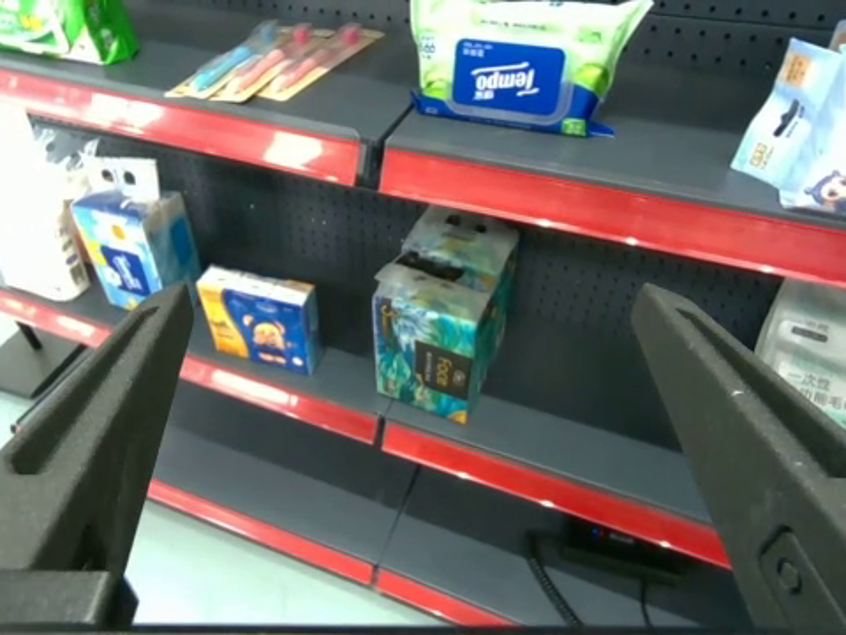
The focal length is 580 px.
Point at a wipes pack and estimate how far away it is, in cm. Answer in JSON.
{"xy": [520, 59], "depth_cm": 48.5}
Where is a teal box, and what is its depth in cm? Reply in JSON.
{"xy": [136, 235], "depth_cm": 76.9}
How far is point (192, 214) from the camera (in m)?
0.969
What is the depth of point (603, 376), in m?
0.823
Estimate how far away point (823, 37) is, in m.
0.567
